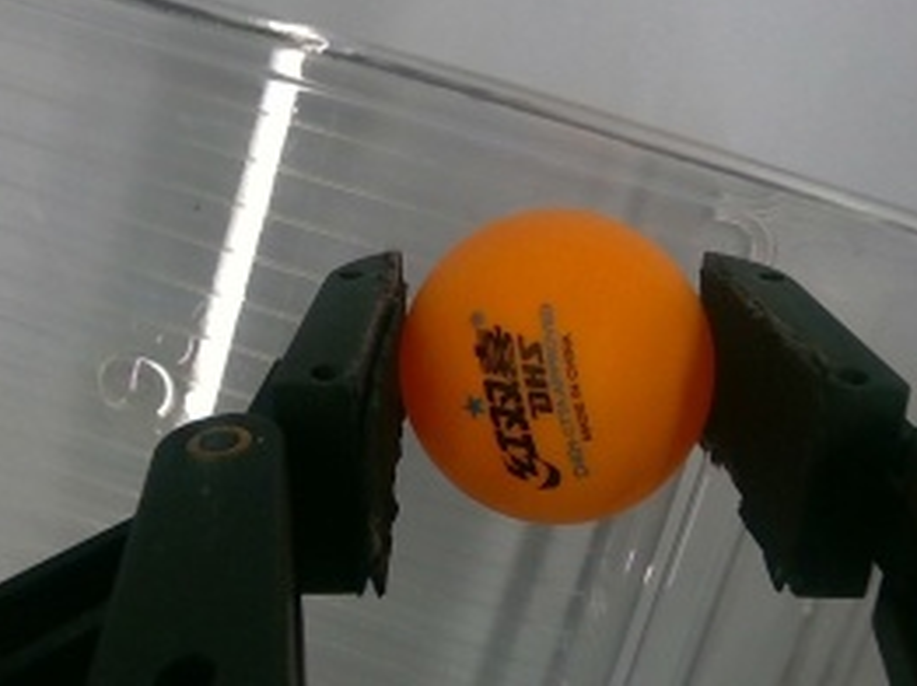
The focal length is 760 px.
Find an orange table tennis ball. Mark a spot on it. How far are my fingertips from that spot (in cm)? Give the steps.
Where the fingertips would meet: pixel (551, 316), depth ≈ 11.4 cm
Orange table tennis ball: pixel (554, 348), depth ≈ 7.6 cm
Ahead = object depth − fingertip depth = 7.6 − 11.4 = -3.8 cm
Right of the fingertips ≈ -0.3 cm
Down from the fingertips ≈ 0.1 cm
Straight-line distance = √(ahead² + right² + down²) = √((-3.8)² + (-0.3)² + 0.1²) = 3.8 cm
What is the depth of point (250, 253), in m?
0.175
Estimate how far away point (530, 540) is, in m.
0.179
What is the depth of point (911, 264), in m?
0.163
